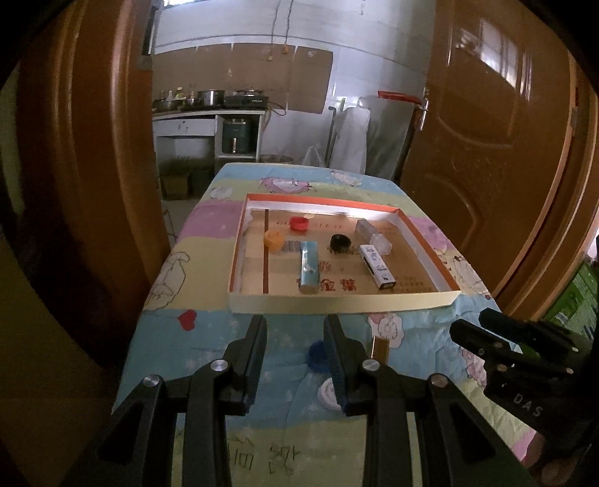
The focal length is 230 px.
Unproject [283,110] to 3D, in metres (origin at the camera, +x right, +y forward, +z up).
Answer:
(-0.124, 1.692, 1.318)

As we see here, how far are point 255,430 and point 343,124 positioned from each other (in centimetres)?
158.8

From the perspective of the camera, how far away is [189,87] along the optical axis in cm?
144.6

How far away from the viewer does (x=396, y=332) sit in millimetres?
236

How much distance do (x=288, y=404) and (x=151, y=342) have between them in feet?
0.467

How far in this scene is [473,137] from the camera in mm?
552

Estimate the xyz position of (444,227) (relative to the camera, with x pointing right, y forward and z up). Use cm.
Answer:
(58.3, 76.7, 13.6)

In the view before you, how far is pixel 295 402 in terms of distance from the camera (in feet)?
0.553

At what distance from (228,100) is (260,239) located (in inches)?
59.00

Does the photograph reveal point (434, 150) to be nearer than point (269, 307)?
No

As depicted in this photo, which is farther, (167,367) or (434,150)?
(434,150)

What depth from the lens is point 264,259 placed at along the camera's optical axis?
0.296 metres

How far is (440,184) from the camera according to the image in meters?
0.787

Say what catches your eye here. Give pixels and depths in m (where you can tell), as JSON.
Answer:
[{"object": "red cap", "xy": [298, 224], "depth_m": 0.351}, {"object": "white box", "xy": [376, 265], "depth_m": 0.299}, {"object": "orange cap", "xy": [273, 239], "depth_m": 0.309}, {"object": "light blue box", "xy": [309, 265], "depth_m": 0.282}, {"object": "cardboard tray", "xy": [341, 302], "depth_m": 0.232}, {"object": "clear box", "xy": [373, 237]}]

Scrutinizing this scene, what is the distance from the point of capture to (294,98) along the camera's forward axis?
65.45 inches

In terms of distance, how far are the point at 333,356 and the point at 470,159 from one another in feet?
2.898

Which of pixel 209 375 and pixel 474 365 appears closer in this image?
pixel 209 375

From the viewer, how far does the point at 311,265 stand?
0.283 m
